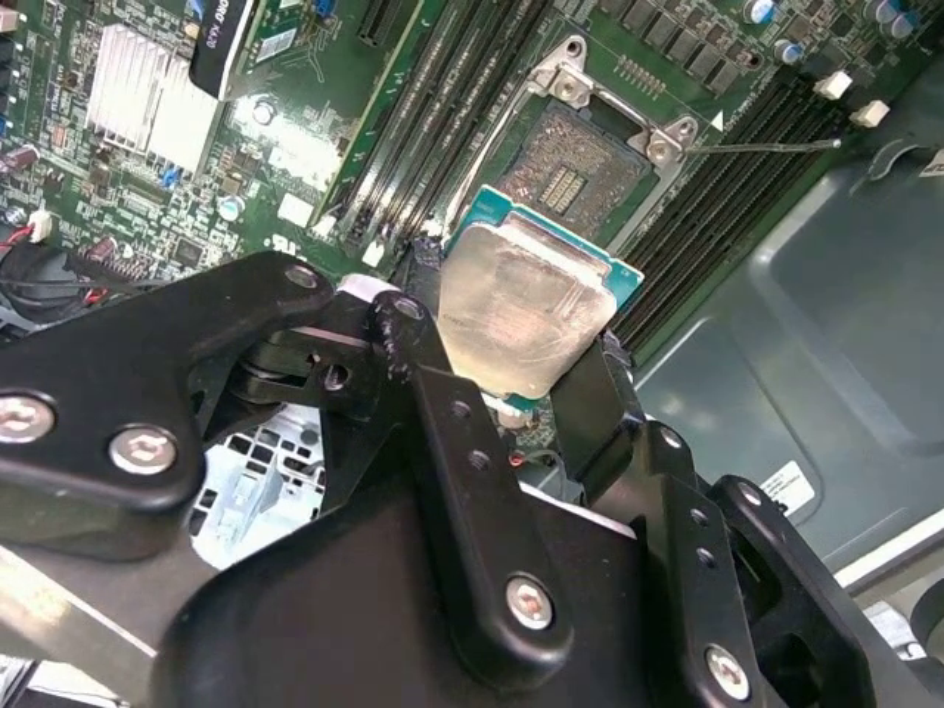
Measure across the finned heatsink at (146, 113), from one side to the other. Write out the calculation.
Real size ≈ 4.3 cm
Edges: (134, 151), (168, 51)
Apparent size = √((168 − 134)² + (151 − 51)²) = 106 px
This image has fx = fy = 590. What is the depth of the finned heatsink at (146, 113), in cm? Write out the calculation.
Distance from the camera = focal length × real size ÷ apparent size = 590 × 4.3 ÷ 106 = 23.9 cm
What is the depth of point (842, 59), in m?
0.216
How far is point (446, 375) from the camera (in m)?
0.094
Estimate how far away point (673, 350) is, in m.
0.288
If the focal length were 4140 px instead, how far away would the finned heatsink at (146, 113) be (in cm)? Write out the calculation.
Distance from the camera = focal length × real size ÷ apparent size = 4140 × 4.3 ÷ 106 = 167.9 cm
